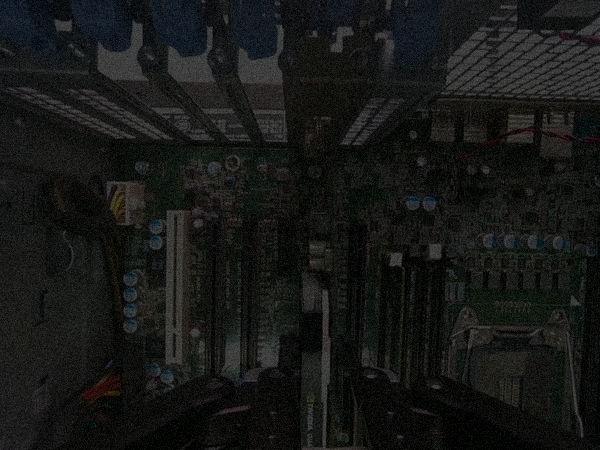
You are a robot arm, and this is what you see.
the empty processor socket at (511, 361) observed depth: 21.9 cm.
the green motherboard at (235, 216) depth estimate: 21.6 cm.
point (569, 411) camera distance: 22.1 cm.
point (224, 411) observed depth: 9.2 cm.
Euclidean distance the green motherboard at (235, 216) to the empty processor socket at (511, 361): 18.6 cm.
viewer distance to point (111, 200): 18.9 cm.
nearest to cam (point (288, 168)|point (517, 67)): Point (517, 67).
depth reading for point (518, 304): 21.9 cm.
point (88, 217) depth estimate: 16.5 cm.
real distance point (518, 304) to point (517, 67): 14.0 cm.
